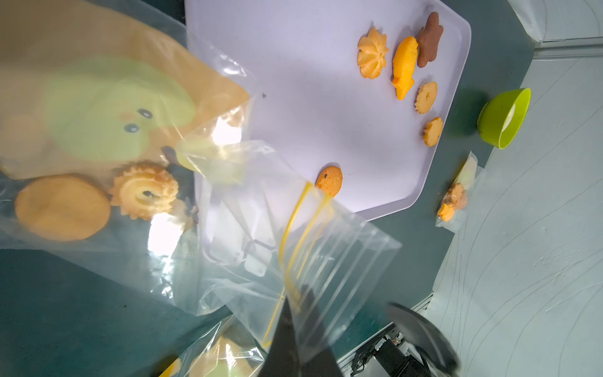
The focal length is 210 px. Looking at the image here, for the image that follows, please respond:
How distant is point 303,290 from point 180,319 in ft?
0.656

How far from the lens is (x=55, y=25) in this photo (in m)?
0.101

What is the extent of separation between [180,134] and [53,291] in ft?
0.464

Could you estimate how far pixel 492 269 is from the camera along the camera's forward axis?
2.031 ft

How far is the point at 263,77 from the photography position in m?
0.176

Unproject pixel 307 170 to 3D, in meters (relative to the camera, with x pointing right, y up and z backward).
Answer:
(0.011, 0.012, -0.236)

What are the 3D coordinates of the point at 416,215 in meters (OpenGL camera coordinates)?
(0.247, -0.065, -0.441)

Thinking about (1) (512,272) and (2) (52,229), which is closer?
(2) (52,229)

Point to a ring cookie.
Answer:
(145, 191)

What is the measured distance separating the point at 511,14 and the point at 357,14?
39.3cm

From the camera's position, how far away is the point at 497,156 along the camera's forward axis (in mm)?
599

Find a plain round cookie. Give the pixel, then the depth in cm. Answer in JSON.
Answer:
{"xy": [61, 207], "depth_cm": 12.2}

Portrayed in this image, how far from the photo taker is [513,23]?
0.393 metres

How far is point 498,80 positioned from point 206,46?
571mm

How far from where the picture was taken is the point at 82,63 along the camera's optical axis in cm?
10.7

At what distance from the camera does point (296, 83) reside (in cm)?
19.3

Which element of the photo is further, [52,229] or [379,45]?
[379,45]

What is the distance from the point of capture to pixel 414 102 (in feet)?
0.984

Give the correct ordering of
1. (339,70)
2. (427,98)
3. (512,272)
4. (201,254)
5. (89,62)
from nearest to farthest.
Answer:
(89,62) → (201,254) → (339,70) → (427,98) → (512,272)
